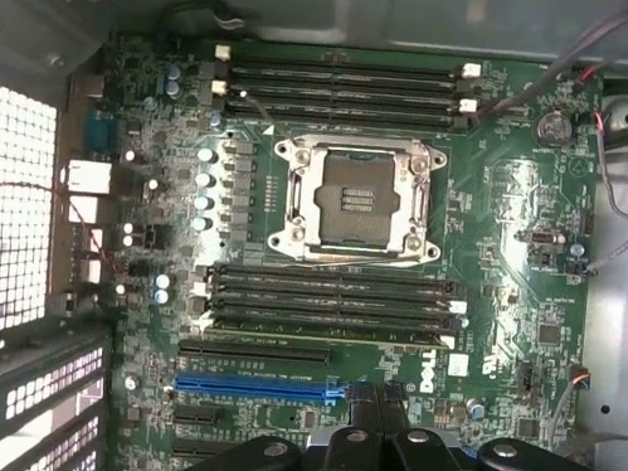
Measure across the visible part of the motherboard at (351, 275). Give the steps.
Actual size ≈ 27.8 cm
Edge pixels: (123, 266), (585, 286)
Apparent size = √((585 - 123)² + (286 - 266)²) = 462 px
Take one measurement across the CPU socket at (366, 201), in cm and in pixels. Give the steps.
Actual size ≈ 8.4 cm
Edge pixels: (287, 196), (427, 205)
Apparent size = √((427 - 287)² + (205 - 196)²) = 140 px
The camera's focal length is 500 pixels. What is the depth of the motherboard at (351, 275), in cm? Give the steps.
Distance = focal length × actual size / apparent size = 500 × 27.8 / 462 = 30.1 cm
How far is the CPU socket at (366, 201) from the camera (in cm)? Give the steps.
Distance = focal length × actual size / apparent size = 500 × 8.4 / 140 = 30.0 cm
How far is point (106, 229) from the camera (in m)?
0.293
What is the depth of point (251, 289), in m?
0.299
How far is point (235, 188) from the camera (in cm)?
29.7
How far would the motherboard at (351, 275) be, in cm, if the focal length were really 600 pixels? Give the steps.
Distance = focal length × actual size / apparent size = 600 × 27.8 / 462 = 36.1 cm
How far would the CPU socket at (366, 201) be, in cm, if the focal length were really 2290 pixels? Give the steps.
Distance = focal length × actual size / apparent size = 2290 × 8.4 / 140 = 137.4 cm
